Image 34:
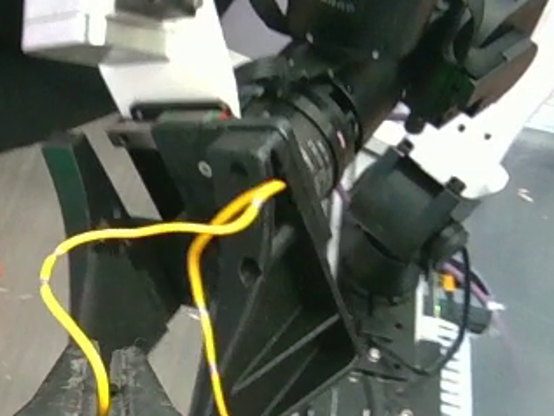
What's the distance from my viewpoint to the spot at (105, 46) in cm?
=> Around 24.6 centimeters.
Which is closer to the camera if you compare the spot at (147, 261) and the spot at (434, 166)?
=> I'd say the spot at (147, 261).
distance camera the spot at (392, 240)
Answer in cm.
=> Depth: 60.7 centimeters.
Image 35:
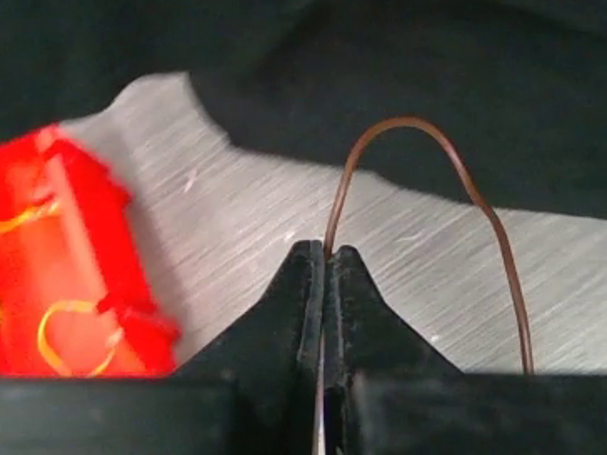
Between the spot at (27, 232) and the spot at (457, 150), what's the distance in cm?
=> I'd say 26.1 centimeters.
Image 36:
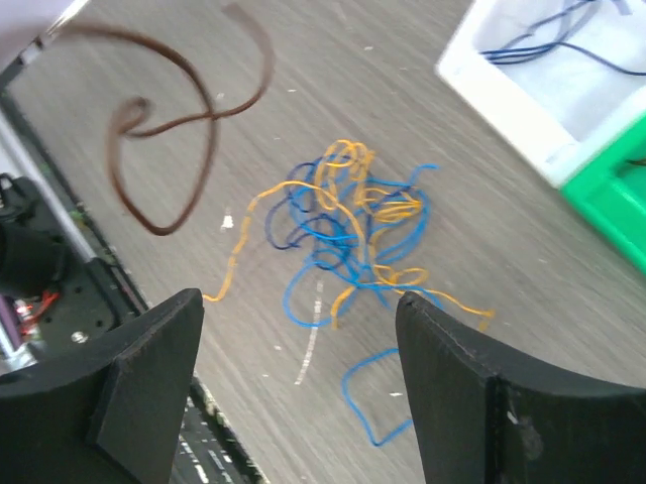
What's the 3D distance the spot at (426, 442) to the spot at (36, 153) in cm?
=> Best guess: 49.1 centimeters.
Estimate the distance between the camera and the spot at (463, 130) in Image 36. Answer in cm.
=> About 33.7 centimeters from the camera.
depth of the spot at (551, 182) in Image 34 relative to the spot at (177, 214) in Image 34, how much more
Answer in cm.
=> About 53.0 centimeters further away.
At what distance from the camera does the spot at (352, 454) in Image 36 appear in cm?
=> The camera is 30.5 centimeters from the spot at (352, 454) in Image 36.
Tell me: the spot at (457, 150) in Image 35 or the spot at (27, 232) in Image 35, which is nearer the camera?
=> The nearer one is the spot at (457, 150) in Image 35.
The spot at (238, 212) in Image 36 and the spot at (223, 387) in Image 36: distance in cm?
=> I'd say 14.4 centimeters.
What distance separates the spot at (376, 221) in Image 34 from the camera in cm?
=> 60.9 centimeters.
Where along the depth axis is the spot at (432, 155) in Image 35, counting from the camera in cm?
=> Approximately 36.5 centimeters.
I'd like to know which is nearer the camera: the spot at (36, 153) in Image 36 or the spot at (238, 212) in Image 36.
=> Should be the spot at (238, 212) in Image 36.
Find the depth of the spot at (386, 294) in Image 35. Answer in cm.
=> The depth is 37.6 centimeters.
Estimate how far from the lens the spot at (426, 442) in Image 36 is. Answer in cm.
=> It's roughly 11.3 centimeters from the lens.
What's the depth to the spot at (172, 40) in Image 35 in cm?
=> 26.9 centimeters or so.
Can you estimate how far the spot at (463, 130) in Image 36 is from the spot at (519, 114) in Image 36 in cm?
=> Somewhere around 5.3 centimeters.
